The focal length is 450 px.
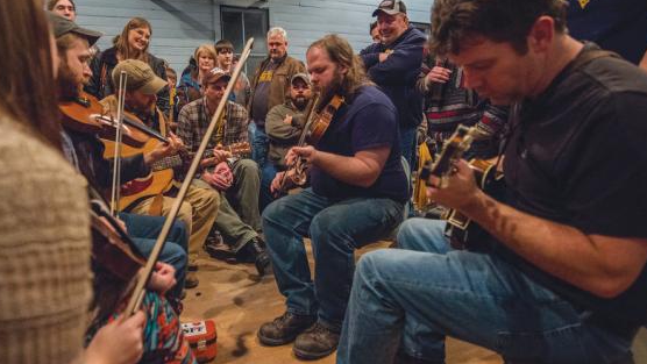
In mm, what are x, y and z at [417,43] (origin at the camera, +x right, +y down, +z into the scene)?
(743, -1126, 3665)

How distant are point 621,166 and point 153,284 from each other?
1.29 m

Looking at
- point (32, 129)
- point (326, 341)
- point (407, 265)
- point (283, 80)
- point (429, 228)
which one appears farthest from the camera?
point (283, 80)

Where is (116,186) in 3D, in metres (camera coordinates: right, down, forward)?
(-1.02, 0.02, 2.10)

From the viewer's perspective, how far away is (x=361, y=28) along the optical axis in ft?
28.9

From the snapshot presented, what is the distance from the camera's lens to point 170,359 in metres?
1.30

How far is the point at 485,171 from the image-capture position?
1514 mm

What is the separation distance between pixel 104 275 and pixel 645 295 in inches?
54.3

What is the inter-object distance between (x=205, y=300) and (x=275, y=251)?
0.74 meters

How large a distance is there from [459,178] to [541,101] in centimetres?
35

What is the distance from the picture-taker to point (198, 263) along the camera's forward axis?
11.7 feet

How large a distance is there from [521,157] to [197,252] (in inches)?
102

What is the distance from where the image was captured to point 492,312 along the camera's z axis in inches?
50.8

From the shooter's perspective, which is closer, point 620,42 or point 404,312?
point 404,312

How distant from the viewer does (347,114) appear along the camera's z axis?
2.43 m

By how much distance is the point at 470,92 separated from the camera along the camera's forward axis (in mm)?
2825

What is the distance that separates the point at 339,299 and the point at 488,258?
1120 mm

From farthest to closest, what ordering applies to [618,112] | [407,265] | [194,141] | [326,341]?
1. [194,141]
2. [326,341]
3. [407,265]
4. [618,112]

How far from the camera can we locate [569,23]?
206 cm

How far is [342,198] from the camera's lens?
249 centimetres

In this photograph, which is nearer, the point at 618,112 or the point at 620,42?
the point at 618,112

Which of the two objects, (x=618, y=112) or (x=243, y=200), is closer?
(x=618, y=112)

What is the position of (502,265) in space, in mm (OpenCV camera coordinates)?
(503, 237, 1355)
